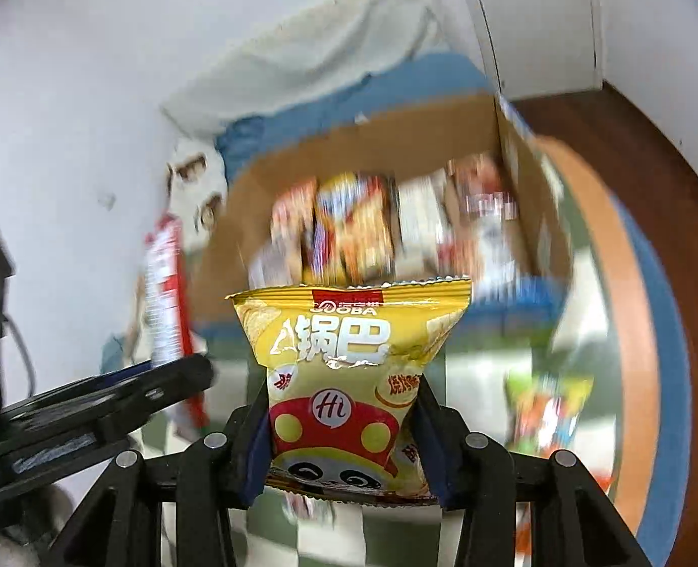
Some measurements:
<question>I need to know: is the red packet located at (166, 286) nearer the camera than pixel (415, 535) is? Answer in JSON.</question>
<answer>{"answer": true}</answer>
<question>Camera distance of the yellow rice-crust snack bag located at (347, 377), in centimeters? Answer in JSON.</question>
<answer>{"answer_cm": 8.7}</answer>
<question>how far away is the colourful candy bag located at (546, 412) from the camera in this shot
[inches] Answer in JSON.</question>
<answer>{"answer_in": 7.5}</answer>
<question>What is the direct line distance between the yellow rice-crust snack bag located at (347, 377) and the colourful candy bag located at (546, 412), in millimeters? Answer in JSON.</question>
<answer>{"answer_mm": 200}</answer>
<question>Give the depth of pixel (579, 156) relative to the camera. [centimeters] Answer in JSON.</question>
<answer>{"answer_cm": 112.5}</answer>
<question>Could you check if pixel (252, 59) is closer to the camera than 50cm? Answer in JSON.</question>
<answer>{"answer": false}</answer>
